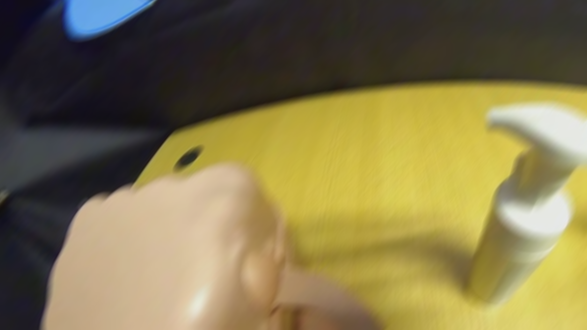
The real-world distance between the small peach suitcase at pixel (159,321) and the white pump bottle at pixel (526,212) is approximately 18.1 cm.
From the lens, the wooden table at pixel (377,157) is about 36.0 cm away.
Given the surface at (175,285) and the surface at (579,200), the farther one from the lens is the surface at (579,200).
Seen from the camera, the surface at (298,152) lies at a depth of 42.4 cm.
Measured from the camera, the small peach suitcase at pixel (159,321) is 10.0 cm away.
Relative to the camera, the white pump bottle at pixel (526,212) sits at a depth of 10.8 cm.
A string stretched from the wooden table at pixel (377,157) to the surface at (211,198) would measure 25.8 cm.
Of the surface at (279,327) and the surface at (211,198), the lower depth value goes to the surface at (279,327).
